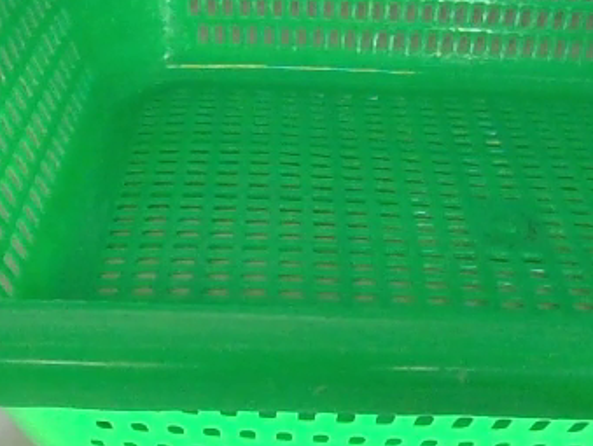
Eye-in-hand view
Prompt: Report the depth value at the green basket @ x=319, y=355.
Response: Roughly 9.1cm.

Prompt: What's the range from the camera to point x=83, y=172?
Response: It's 24.5cm away.

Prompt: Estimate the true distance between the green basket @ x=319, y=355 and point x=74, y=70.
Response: My estimate is 20.5cm.

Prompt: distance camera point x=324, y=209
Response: Approximately 24.5cm.

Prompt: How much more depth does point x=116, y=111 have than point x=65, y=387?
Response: Roughly 19.0cm farther from the camera.

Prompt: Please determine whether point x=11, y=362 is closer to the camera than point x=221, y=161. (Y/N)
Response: Y.

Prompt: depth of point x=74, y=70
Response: The depth is 26.0cm.

